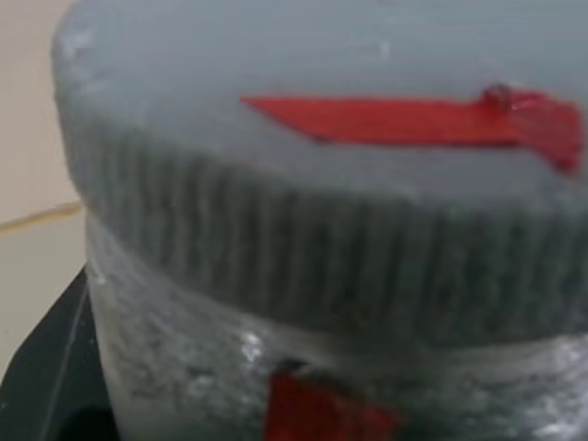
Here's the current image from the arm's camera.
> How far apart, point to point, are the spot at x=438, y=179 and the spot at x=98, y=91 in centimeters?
3.2 centimetres
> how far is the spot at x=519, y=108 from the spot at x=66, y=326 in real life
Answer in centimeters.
5.2 centimetres
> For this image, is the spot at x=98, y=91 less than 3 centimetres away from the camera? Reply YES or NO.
NO
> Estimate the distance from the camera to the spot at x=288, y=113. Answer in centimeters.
6.0 centimetres
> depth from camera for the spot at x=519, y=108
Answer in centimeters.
6.6 centimetres
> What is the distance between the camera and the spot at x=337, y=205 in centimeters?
5.4 centimetres
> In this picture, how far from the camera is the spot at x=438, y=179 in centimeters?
5.7 centimetres
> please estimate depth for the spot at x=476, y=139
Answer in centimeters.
6.1 centimetres
